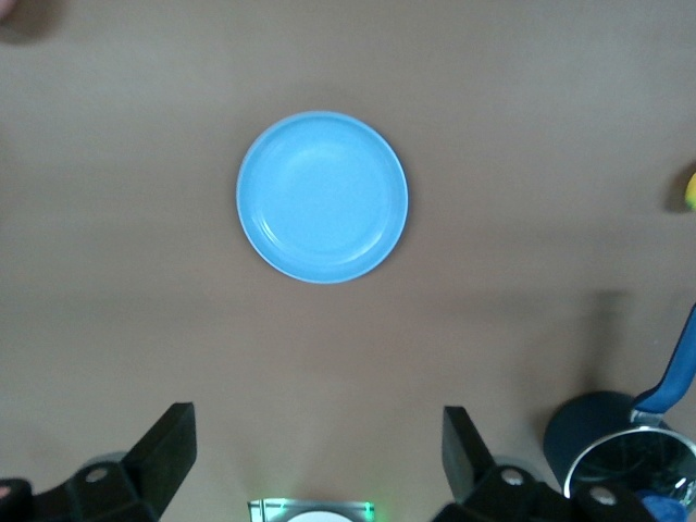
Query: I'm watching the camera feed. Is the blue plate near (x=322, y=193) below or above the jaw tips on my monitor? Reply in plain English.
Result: In the image, the blue plate near (x=322, y=193) is above the jaw tips.
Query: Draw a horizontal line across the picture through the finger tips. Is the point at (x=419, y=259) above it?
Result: Yes.
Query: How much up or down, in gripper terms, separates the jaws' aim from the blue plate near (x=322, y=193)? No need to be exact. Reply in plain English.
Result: In the gripper frame, the vertical correction needed to align with the blue plate near (x=322, y=193) is 10 cm up.
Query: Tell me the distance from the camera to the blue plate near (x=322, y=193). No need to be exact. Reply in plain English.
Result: The distance from the camera to the blue plate near (x=322, y=193) comes out to 50 cm.
